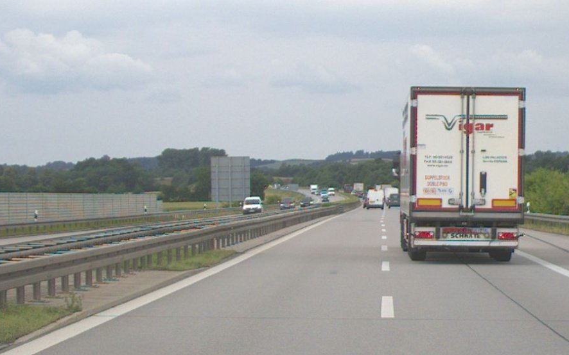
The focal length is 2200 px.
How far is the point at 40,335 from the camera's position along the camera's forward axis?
77.0 ft

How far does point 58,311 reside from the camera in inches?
1029

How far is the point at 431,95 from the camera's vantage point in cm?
4836

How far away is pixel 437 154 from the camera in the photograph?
48360mm

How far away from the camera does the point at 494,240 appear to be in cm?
4877

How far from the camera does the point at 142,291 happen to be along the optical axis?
33.5 metres

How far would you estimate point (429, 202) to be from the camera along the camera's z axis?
48.4 m
